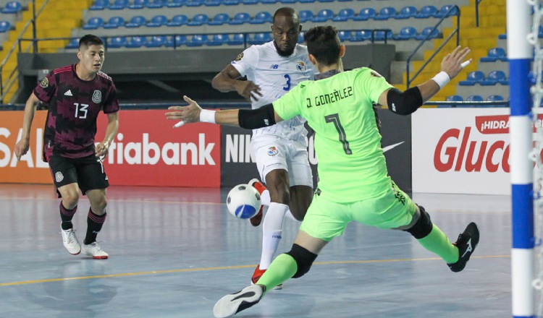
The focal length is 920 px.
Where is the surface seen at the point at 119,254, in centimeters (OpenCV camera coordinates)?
(-153, 96, 925)

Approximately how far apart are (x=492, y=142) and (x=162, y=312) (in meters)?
10.4

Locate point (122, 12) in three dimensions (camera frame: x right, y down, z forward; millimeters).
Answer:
(-4265, -4203, 26328)

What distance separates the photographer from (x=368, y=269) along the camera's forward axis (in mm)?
8078

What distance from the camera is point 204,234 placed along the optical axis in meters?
10.8

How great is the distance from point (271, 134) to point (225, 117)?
1.70 meters

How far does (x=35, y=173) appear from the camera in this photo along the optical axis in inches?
758

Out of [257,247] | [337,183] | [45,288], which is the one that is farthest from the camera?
[257,247]

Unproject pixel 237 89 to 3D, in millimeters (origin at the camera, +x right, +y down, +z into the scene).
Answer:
(-270, -555, 7379)

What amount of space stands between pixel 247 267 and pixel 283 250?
44.7 inches

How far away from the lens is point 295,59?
796cm

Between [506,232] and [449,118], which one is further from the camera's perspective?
[449,118]

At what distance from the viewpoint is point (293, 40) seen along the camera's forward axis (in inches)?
304

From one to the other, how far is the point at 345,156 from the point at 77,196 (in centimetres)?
389

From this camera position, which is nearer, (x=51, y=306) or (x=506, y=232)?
(x=51, y=306)

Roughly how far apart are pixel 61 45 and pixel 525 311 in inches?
910

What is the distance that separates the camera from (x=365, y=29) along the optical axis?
2203 cm

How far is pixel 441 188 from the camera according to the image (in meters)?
16.0

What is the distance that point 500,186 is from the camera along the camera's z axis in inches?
611

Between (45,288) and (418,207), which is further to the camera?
(45,288)

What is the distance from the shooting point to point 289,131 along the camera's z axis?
780 cm

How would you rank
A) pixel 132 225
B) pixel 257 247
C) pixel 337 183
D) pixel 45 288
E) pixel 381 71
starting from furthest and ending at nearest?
pixel 381 71 > pixel 132 225 > pixel 257 247 > pixel 45 288 > pixel 337 183

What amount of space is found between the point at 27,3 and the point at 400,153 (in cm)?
1539
